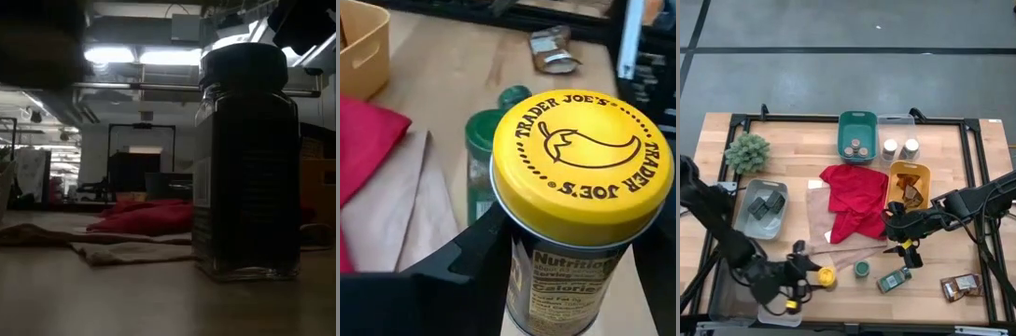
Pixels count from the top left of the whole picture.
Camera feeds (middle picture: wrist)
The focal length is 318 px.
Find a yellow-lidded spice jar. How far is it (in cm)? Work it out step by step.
Position in the image: (581, 164)
Edge pixels: (506, 212), (659, 212)
Size in pixels = 659 − 506 = 153 px
True size ≈ 3.6 cm
Distance from the camera = focal length × true size / size in pixels = 318 × 3.6 / 153 = 7.5 cm
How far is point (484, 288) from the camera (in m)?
0.069
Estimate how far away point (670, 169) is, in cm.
7.8
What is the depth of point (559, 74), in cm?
48.6
